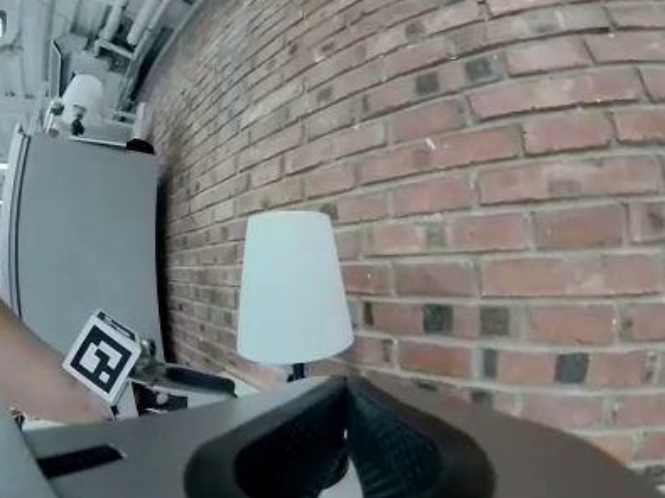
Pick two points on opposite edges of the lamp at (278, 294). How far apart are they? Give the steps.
Actual size ≈ 13.2 cm
Edges: (240, 294), (343, 294)
Size in pixels = 343 - 240 = 103 px
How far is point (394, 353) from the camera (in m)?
0.380
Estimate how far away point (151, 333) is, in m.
0.815
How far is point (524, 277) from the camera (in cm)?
27.8
